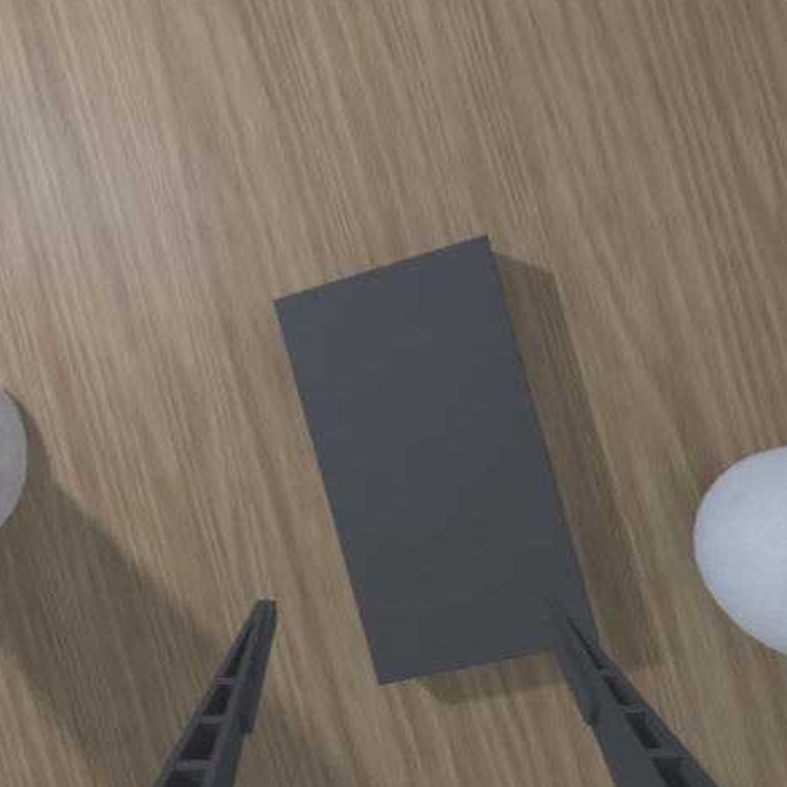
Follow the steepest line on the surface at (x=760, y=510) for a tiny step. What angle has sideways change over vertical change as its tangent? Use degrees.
27 deg.
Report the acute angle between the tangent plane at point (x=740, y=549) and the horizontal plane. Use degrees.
63 deg.
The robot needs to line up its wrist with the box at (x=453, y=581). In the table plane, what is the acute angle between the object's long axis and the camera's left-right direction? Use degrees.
75 deg.
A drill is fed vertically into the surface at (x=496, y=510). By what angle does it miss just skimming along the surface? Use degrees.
90 deg.
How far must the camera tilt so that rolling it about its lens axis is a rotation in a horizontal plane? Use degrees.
6 deg.
